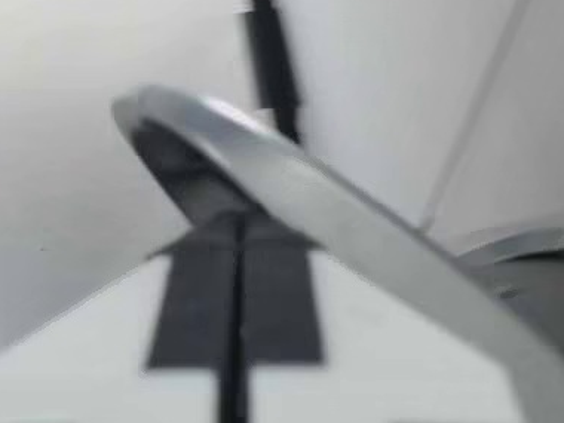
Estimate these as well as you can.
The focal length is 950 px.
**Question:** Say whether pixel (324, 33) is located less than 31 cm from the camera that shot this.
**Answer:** No

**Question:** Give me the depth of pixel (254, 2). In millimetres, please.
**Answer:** 758 mm

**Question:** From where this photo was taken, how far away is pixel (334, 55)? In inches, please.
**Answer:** 27.1 in

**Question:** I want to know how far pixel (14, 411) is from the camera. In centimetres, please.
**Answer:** 6.6 cm

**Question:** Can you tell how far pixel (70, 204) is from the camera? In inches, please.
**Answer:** 32.6 in

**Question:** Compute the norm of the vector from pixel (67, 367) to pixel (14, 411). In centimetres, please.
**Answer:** 0.7 cm

